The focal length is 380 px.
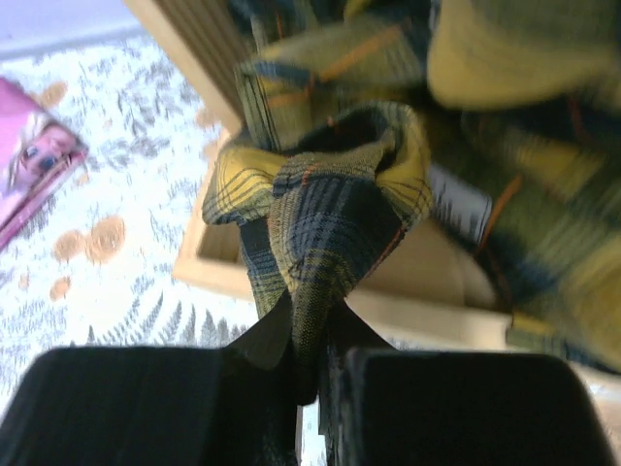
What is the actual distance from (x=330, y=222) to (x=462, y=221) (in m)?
0.116

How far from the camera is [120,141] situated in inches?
14.21

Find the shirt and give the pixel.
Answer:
(330, 223)

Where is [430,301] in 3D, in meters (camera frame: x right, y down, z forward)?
(0.069, 0.038, 0.226)

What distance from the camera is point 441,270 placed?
230 mm

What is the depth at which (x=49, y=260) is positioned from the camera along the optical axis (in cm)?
33.2

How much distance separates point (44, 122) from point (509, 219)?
43.4 cm

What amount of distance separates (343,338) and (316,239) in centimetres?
2.9

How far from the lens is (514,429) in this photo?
3.0cm

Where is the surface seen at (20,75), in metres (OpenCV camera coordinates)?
(-0.354, -0.196, 0.453)

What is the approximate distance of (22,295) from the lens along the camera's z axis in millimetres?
326

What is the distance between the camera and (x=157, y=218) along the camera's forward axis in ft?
1.030

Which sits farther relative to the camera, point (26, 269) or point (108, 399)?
point (26, 269)

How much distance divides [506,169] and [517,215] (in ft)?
0.069

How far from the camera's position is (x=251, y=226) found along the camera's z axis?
15.0 cm

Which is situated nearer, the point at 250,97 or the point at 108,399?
the point at 108,399

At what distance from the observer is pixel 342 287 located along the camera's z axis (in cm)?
10.4

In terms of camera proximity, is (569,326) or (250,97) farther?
(250,97)
